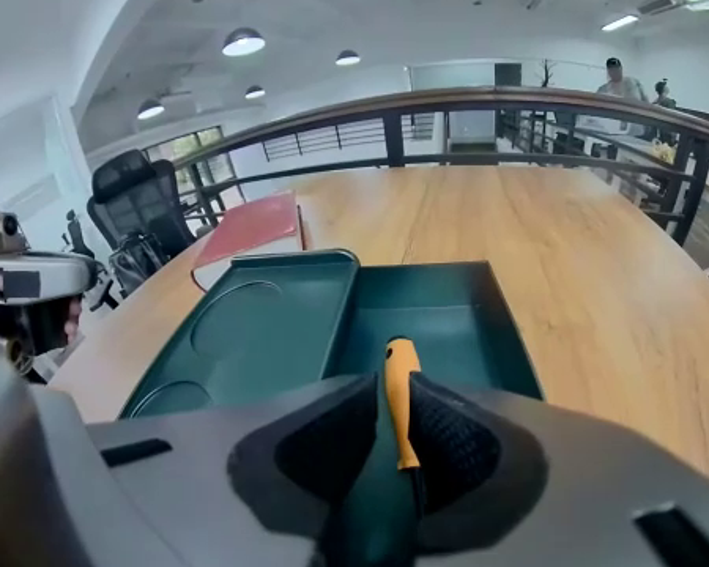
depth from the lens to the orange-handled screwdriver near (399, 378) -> 15.6 cm
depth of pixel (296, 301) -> 18.4 cm
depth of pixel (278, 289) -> 20.1 cm
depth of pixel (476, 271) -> 19.1 cm
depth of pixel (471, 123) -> 408.9 cm
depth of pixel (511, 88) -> 48.8 cm
